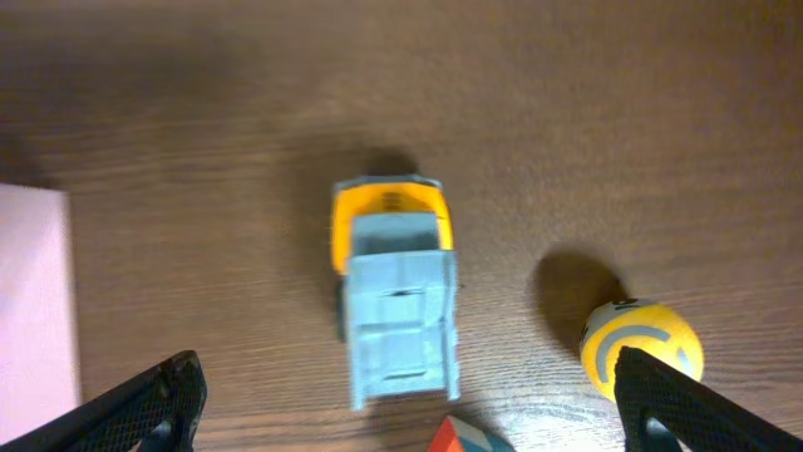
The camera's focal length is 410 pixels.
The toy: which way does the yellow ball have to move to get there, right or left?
Left.
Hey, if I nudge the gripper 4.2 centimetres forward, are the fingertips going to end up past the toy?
No.
